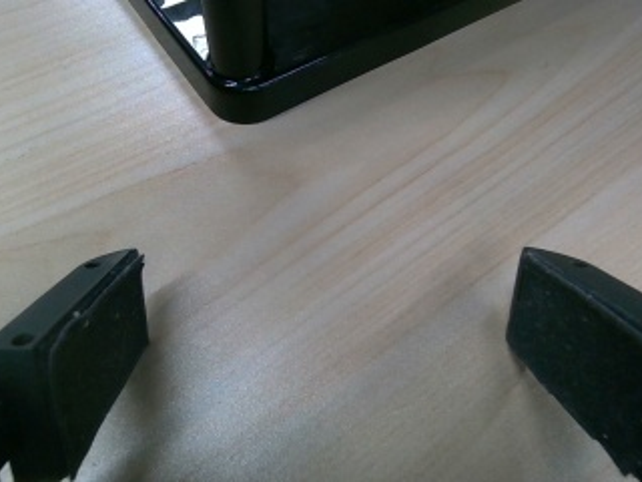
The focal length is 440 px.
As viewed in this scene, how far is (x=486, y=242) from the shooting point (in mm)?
117

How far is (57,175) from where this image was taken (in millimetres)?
118

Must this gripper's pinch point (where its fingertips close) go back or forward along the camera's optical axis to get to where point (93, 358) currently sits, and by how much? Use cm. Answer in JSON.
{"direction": "back", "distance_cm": 4.7}

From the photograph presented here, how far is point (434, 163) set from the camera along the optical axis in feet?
0.422

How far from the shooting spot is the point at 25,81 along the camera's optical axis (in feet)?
0.440

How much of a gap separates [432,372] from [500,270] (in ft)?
0.108

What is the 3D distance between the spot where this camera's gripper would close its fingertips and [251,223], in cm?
2.2

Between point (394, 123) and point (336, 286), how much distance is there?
5.7cm

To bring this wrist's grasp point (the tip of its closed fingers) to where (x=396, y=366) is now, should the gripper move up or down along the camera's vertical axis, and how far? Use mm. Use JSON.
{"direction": "down", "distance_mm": 21}

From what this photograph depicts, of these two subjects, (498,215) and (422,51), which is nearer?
(498,215)

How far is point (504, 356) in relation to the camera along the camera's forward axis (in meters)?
0.103

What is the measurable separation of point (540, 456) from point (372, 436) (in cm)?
3.5

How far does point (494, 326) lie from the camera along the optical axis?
107 millimetres

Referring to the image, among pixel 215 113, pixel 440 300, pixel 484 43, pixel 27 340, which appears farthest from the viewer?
pixel 484 43

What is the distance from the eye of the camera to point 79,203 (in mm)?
114

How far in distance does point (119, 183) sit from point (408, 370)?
0.090 metres

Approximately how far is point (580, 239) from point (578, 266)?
44 millimetres

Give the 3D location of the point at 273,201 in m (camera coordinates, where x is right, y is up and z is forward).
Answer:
(-0.013, 0.011, 0.119)

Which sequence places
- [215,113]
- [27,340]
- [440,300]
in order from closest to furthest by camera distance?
[27,340] → [440,300] → [215,113]

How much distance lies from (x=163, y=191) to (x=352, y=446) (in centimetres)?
8.0

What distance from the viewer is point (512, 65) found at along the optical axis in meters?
0.151

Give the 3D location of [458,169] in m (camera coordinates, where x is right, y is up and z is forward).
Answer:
(0.039, 0.020, 0.128)

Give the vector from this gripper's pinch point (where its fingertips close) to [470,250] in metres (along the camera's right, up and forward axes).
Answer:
(0.039, 0.005, 0.002)

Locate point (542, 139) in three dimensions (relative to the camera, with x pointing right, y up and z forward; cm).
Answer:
(6.6, 3.0, 13.6)

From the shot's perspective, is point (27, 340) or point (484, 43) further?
point (484, 43)

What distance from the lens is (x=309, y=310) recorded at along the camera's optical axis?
10.5 cm
